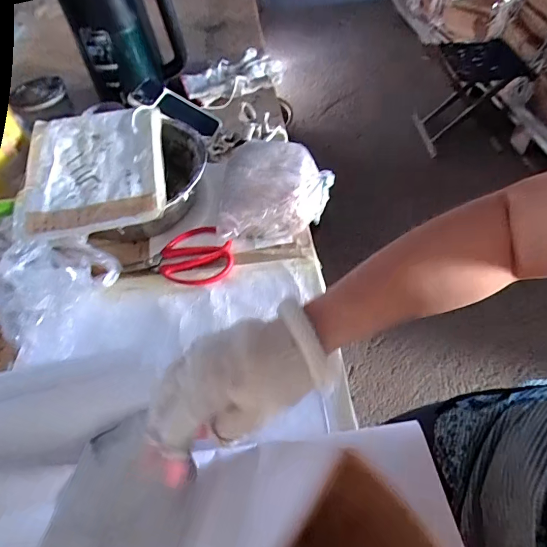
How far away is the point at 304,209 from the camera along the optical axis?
1.738 ft

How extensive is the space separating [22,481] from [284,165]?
1.428 ft

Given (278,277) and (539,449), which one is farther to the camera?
(278,277)

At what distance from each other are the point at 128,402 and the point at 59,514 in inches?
3.67

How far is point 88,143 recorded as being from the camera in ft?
1.82

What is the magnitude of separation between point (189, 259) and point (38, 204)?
190 mm

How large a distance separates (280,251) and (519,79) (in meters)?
1.88

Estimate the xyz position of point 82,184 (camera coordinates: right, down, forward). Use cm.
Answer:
(-24.3, -11.4, 50.4)

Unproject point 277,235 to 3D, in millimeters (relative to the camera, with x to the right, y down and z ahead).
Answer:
(6, -51, 530)

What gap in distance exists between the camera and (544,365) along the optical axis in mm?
1073

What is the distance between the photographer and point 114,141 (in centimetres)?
55.5

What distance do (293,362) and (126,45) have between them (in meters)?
0.66

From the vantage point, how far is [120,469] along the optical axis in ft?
1.09

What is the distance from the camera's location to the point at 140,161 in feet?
1.72

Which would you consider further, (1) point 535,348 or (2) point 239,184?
(1) point 535,348

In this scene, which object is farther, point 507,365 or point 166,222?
point 507,365

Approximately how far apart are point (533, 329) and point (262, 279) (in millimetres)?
915

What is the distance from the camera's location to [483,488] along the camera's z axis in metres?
0.35

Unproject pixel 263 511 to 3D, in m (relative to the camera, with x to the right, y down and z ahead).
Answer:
(-0.008, 0.203, 0.337)

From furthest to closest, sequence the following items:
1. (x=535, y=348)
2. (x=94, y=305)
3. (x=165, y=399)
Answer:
(x=535, y=348), (x=94, y=305), (x=165, y=399)

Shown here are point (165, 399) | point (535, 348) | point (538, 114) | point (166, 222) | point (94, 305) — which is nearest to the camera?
point (165, 399)

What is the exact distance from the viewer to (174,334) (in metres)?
0.47

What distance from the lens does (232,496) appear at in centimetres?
33.9
